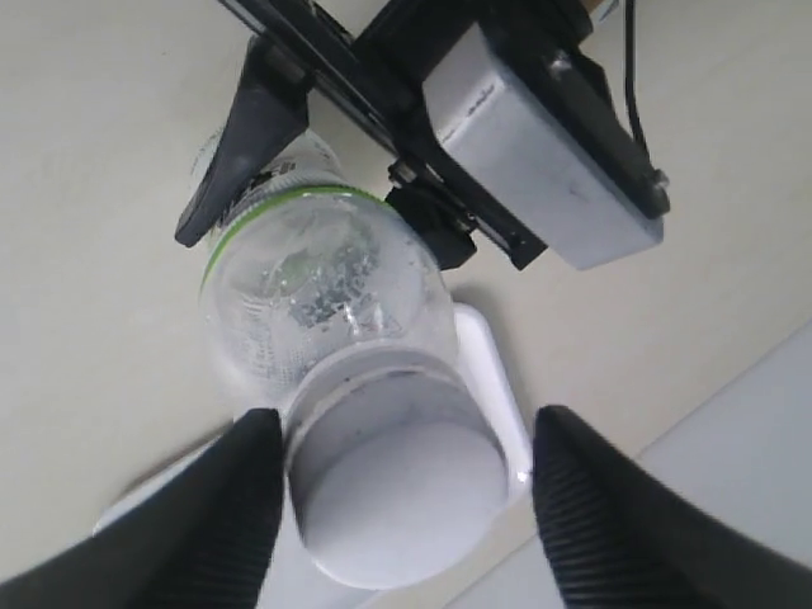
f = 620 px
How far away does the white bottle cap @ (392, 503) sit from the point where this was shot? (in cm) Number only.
11.2

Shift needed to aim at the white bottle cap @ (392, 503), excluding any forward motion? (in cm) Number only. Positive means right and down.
[-0.4, 0.3]

